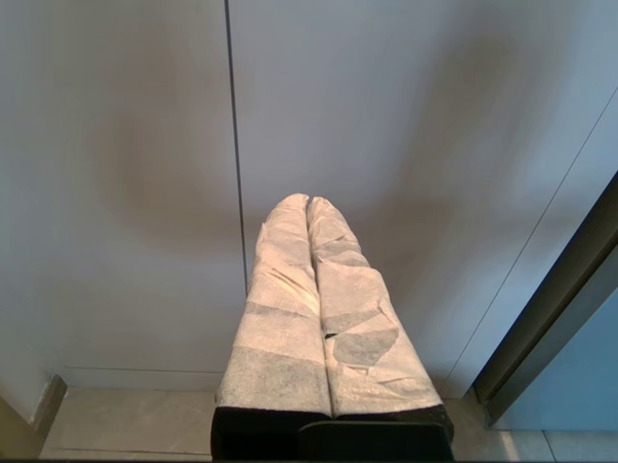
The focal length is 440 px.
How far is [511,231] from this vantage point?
2.354 ft

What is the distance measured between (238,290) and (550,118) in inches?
21.52

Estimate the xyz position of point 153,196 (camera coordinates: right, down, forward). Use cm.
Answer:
(-23.1, -5.2, 62.5)

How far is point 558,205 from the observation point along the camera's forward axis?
685 millimetres

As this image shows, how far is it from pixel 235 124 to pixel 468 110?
11.47 inches

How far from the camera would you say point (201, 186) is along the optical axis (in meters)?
0.62

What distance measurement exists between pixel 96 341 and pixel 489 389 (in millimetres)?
913

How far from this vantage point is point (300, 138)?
0.57 m

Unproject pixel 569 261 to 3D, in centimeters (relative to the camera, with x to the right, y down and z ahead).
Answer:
(43.8, 5.2, 77.9)

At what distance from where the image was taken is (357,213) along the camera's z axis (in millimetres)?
674

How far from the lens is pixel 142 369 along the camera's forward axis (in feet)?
3.27

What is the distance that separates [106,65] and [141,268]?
0.37m

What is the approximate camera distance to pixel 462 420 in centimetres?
110.5

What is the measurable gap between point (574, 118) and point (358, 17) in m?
0.31

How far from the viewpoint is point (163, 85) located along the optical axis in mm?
509

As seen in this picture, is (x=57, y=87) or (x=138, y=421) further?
(x=138, y=421)

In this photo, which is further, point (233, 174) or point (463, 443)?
point (463, 443)

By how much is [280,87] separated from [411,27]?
158 millimetres

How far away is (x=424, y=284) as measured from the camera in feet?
2.65

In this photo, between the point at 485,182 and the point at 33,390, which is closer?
the point at 485,182

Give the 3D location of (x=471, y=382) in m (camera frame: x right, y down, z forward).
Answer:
(0.389, 0.367, 1.092)
